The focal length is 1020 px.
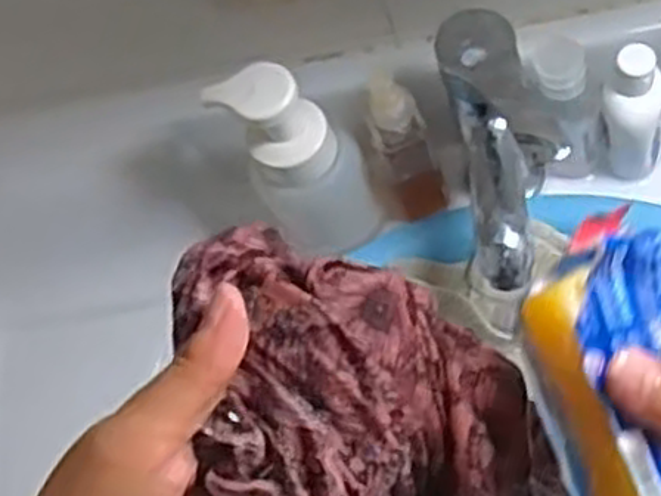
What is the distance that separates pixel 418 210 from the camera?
2.185 feet

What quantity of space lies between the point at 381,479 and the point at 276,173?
290 millimetres

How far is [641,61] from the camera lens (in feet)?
1.84

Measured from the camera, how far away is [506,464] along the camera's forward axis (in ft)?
1.28

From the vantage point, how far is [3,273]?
2.327ft

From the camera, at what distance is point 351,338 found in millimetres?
328

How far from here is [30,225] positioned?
0.71 m

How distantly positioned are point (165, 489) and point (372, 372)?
0.07 meters

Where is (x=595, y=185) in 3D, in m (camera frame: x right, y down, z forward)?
(0.177, -0.042, 0.668)

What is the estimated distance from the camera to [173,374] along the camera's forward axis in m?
0.32

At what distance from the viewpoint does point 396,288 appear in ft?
1.11

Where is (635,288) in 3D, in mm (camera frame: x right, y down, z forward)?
(109, 15, 354)

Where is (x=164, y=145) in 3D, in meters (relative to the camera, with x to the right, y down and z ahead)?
(-0.100, -0.065, 0.681)

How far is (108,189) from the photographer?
699 millimetres
